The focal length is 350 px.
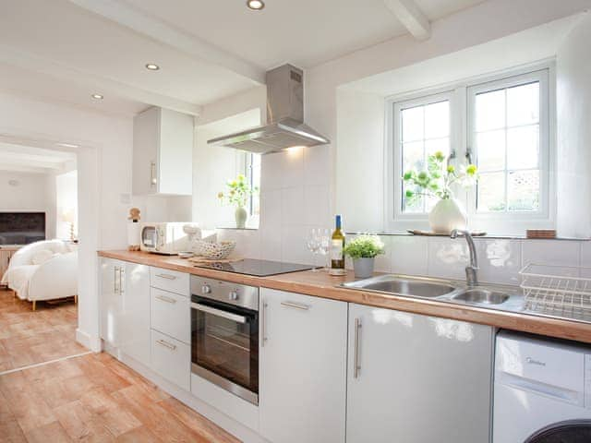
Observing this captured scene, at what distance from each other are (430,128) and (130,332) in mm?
2605

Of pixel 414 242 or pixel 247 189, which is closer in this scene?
pixel 414 242

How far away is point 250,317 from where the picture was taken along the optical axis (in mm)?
1788

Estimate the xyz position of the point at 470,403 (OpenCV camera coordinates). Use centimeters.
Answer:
(56, 59, 114)

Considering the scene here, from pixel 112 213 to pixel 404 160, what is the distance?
256 cm

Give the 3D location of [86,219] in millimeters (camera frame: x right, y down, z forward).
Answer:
(-1874, -21, 3170)

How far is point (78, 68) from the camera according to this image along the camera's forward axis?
231 cm

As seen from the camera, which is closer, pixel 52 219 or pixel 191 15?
pixel 191 15

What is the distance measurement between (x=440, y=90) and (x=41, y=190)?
7.95m

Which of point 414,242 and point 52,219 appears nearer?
point 414,242

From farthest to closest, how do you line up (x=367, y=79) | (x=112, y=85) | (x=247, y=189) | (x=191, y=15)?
(x=247, y=189)
(x=112, y=85)
(x=367, y=79)
(x=191, y=15)

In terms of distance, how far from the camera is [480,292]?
4.99 ft

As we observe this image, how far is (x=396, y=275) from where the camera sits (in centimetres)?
189

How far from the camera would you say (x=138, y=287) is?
264 centimetres

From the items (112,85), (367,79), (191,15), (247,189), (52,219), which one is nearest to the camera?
(191,15)

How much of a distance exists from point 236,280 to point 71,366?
76.6 inches

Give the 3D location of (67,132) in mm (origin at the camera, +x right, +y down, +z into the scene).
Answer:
(-1910, -748, 2969)

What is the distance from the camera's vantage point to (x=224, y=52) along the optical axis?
2.14m

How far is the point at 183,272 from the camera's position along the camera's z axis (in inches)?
86.8

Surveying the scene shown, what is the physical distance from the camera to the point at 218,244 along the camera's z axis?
2477mm

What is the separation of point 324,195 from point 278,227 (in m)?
0.46

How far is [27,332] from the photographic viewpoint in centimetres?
362

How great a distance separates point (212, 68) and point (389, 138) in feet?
4.13
